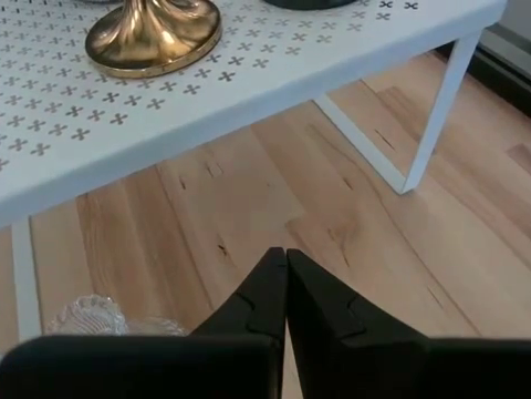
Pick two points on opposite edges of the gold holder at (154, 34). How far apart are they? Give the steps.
Actual size ≈ 6.2 cm
Opposite edges: (86, 38), (219, 38)
Size in pixels = 219 − 86 = 133 px
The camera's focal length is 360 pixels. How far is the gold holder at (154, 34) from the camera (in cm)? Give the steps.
Depth = focal length × actual size / size in pixels = 360 × 6.2 / 133 = 16.8 cm
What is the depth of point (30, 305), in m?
0.264
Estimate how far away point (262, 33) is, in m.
0.166
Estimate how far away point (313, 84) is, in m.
0.149
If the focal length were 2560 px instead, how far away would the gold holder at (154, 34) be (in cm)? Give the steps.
Depth = focal length × actual size / size in pixels = 2560 × 6.2 / 133 = 119.3 cm
